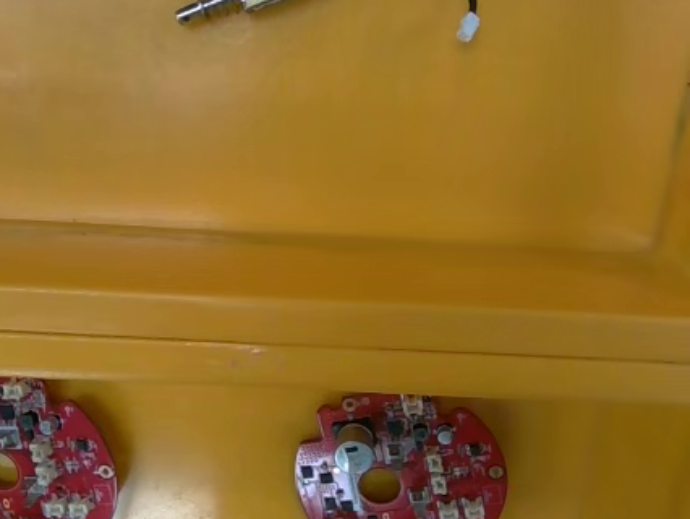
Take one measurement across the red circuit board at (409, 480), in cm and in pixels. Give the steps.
Physical size ≈ 9.1 cm
Edges: (297, 480), (506, 480)
Size in the image = 506 - 297 = 209 px
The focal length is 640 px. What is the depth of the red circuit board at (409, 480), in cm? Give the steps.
Distance = focal length * physical size / size in the image = 640 * 9.1 / 209 = 27.9 cm
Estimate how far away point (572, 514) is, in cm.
29.4
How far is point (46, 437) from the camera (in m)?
0.27
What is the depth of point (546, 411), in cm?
27.8
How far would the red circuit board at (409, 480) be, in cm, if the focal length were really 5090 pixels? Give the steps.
Distance = focal length * physical size / size in the image = 5090 * 9.1 / 209 = 221.6 cm
